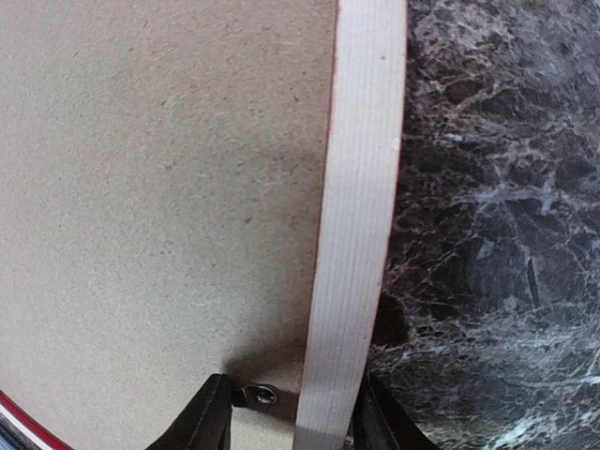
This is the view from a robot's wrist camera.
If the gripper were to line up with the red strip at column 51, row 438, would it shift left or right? Left, I think.
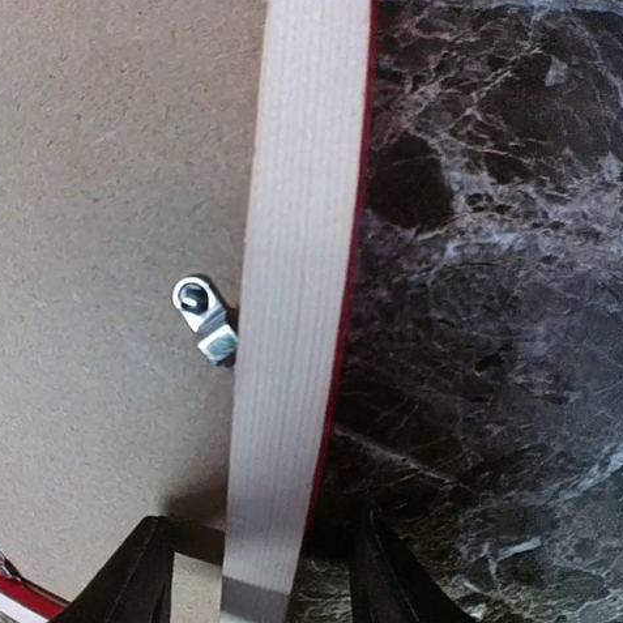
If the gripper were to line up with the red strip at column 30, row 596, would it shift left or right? Left, I think.
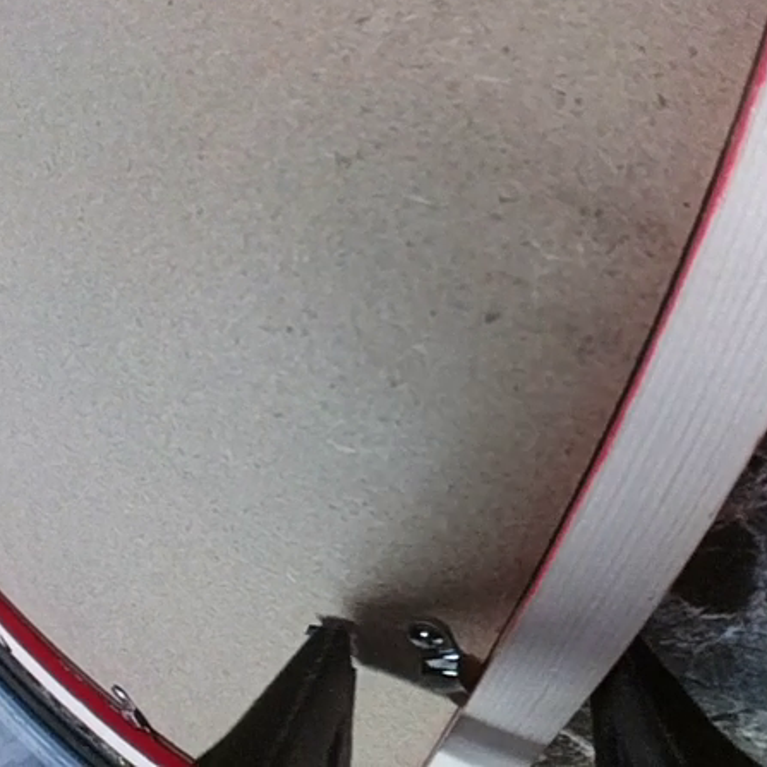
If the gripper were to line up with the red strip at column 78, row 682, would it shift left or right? Left, I think.
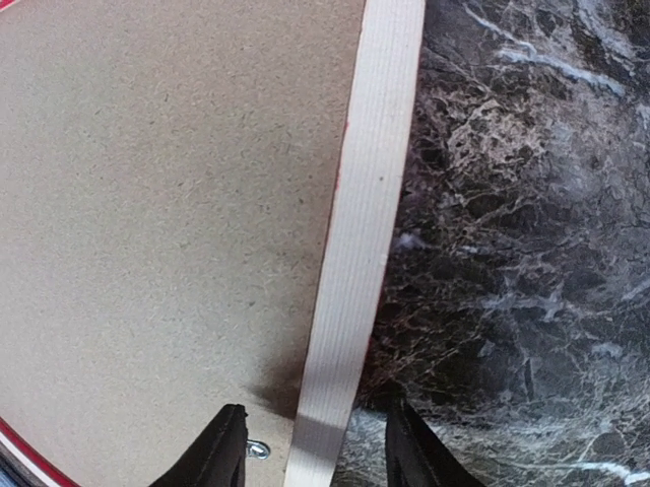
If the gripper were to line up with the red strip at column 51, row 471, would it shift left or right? Left, I think.
